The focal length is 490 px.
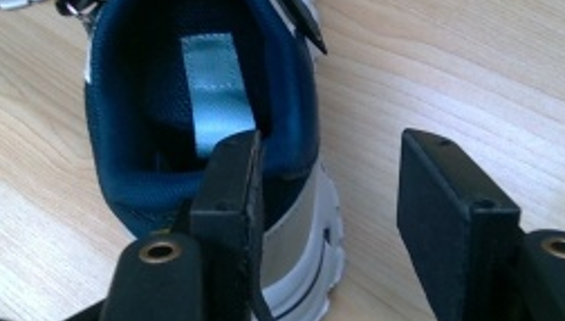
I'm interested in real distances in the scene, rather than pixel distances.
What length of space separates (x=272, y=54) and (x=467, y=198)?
0.094 metres

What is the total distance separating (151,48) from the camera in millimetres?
183

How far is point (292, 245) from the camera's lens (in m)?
0.165

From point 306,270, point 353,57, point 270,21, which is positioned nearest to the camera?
point 270,21

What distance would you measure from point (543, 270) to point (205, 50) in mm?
146

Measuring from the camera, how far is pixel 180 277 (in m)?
0.066

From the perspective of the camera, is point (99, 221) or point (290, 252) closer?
point (290, 252)

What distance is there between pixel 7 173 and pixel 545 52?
0.268m

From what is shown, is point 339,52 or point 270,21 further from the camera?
point 339,52

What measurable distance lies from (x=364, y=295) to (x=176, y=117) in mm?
106

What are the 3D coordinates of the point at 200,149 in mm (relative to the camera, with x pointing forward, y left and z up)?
(166, 28, 4)

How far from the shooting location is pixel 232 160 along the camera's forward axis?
0.091 m

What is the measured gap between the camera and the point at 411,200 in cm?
9.6

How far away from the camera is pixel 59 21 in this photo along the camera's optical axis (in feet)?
0.874

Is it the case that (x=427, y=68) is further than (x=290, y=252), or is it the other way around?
(x=427, y=68)

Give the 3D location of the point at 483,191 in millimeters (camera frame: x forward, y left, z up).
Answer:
(76, -31, -5)

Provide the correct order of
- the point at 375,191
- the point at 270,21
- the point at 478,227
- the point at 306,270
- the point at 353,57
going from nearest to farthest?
the point at 478,227, the point at 270,21, the point at 306,270, the point at 375,191, the point at 353,57

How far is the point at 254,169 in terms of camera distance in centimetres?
9.0

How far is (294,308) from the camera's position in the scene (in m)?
0.177

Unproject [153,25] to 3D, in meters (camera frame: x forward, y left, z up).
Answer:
(0.184, 0.049, 0.051)

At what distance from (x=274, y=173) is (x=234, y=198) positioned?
4.0cm

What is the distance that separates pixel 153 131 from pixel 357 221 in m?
0.096

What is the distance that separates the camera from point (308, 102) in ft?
0.487
